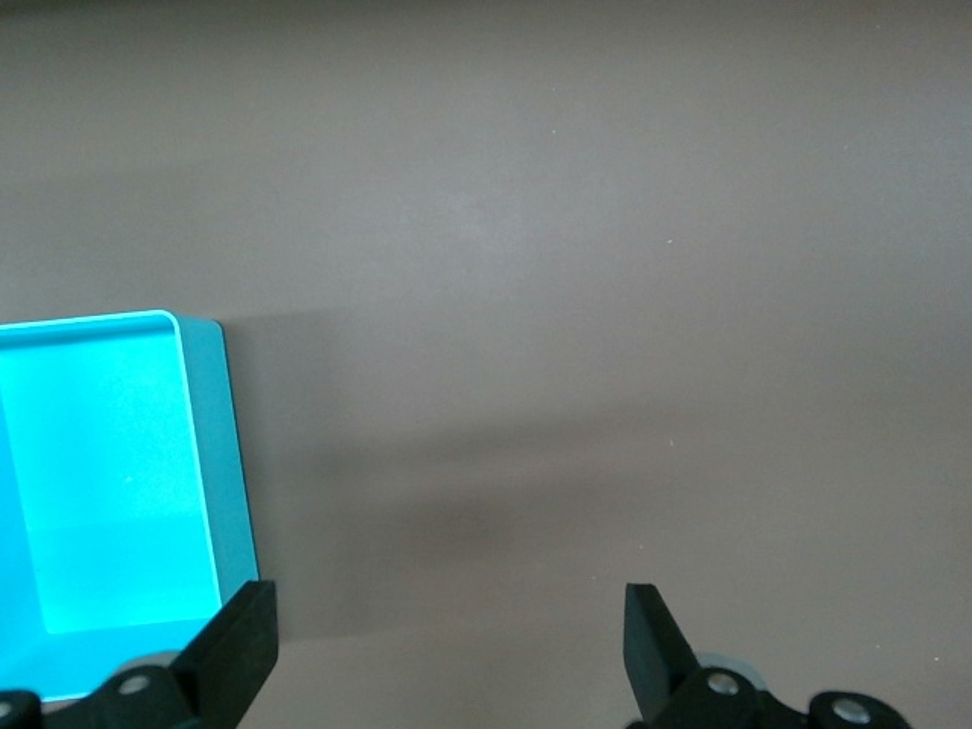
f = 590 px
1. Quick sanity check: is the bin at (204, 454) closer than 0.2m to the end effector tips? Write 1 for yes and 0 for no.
0
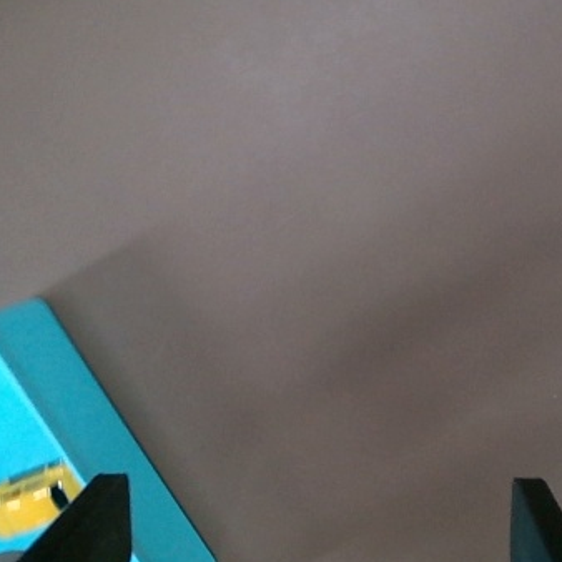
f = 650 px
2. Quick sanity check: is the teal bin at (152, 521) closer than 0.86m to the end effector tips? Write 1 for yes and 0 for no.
1
